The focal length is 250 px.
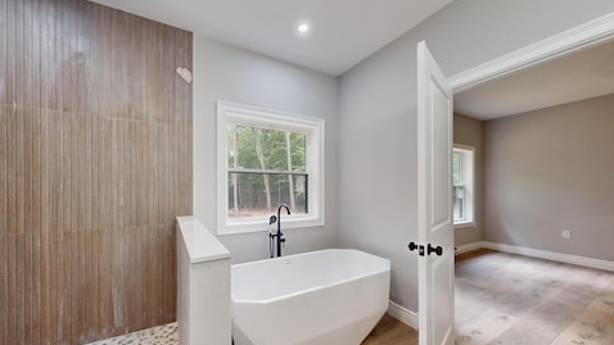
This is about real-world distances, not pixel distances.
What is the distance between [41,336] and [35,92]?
1.67 metres

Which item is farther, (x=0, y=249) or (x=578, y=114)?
(x=578, y=114)

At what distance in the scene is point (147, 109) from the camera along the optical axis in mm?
1917

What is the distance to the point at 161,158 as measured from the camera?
6.43ft

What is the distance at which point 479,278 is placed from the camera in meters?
3.48

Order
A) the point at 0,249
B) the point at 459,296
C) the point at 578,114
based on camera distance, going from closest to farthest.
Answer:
the point at 0,249
the point at 459,296
the point at 578,114

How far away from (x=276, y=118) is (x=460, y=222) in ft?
13.3

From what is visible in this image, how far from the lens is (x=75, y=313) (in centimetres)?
154

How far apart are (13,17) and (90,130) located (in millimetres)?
799

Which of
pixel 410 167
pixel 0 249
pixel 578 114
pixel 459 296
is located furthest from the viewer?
pixel 578 114

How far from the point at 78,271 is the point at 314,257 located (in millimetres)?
1958

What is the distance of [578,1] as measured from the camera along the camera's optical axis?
5.05 ft

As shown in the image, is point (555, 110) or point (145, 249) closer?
point (145, 249)

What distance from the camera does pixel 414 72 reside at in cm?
230

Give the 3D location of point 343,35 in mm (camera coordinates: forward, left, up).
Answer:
(2357, -280, 1188)

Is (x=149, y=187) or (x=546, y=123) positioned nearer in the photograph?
(x=149, y=187)

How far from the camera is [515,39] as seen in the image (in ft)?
5.72

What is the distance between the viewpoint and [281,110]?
263 cm

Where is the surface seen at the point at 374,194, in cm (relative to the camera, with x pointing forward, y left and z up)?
(261, -63, -23)

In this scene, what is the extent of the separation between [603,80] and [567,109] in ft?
3.19

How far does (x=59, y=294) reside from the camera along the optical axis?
1.50 metres

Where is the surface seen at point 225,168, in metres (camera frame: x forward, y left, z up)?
(2.29, 0.79, 0.03)

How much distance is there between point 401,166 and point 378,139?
37 cm
